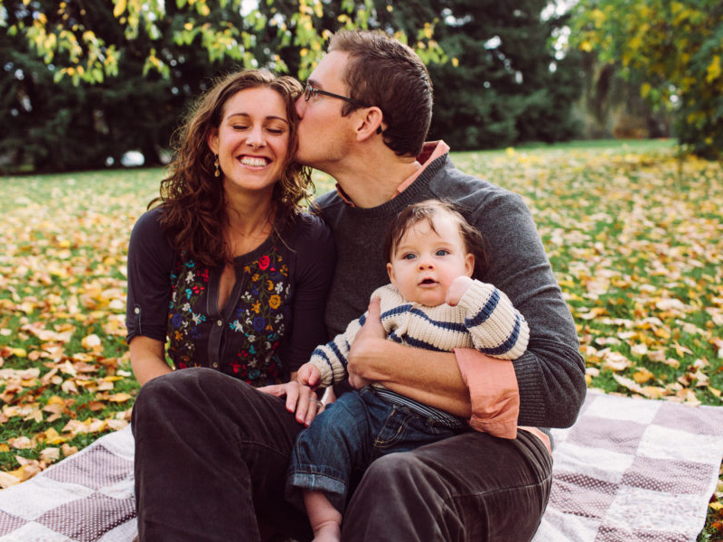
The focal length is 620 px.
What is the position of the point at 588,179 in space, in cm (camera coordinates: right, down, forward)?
(398, -161, 1101)

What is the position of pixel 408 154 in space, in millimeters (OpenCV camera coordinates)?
(174, -438, 2341)

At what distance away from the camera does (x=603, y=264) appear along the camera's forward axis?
5.64m

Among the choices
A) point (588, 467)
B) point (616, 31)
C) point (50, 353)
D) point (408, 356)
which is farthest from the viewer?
point (616, 31)

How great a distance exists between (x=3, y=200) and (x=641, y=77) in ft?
39.3

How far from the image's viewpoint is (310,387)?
2.06m

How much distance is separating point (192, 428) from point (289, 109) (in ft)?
4.03

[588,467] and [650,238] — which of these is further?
[650,238]

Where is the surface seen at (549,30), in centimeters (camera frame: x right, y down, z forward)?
(765, -983, 2565)

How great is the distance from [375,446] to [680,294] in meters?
3.85

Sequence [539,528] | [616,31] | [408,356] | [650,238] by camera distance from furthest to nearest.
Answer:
[616,31] > [650,238] > [539,528] > [408,356]

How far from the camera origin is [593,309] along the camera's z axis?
4408 millimetres

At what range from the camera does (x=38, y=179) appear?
1488cm

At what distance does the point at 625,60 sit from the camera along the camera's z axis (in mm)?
11217

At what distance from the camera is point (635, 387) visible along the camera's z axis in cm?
332

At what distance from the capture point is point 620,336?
13.0ft

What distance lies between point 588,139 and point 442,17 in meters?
9.58

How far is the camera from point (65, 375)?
3592 mm

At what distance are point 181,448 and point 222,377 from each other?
260mm

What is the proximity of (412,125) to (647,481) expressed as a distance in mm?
1621

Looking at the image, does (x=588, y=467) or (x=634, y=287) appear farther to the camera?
(x=634, y=287)

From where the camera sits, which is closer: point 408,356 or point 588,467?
point 408,356

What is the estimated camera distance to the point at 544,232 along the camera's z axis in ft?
23.0
